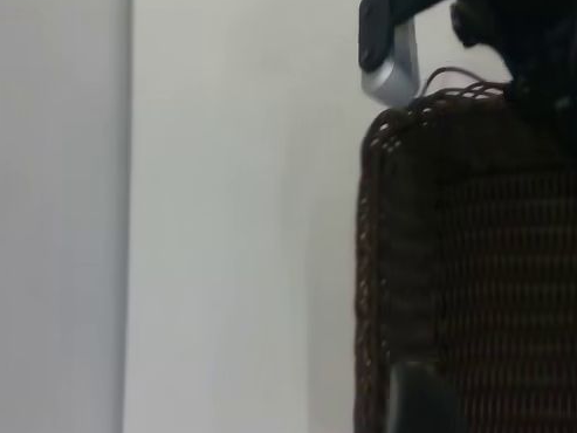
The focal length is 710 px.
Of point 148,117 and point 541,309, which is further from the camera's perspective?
point 148,117

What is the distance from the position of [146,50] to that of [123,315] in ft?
0.914

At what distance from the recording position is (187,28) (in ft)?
2.450

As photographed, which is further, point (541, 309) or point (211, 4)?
point (211, 4)

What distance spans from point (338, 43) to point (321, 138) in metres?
0.092

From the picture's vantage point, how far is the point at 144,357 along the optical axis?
684mm

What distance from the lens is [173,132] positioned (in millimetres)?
726

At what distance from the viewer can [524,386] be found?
0.504m

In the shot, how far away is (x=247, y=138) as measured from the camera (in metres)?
0.691

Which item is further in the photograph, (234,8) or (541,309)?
(234,8)

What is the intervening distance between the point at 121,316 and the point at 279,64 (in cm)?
29.8

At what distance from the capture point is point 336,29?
0.678 meters

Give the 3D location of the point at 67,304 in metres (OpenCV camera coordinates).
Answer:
(-0.207, 0.083, 0.670)

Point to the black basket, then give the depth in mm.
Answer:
(512, 301), 519 mm

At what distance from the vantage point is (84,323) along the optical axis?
68.6cm

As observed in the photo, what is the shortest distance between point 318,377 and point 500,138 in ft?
0.817

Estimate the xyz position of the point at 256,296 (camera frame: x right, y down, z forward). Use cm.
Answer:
(-2.9, 7.3, 65.2)

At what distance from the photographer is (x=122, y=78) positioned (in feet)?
2.495
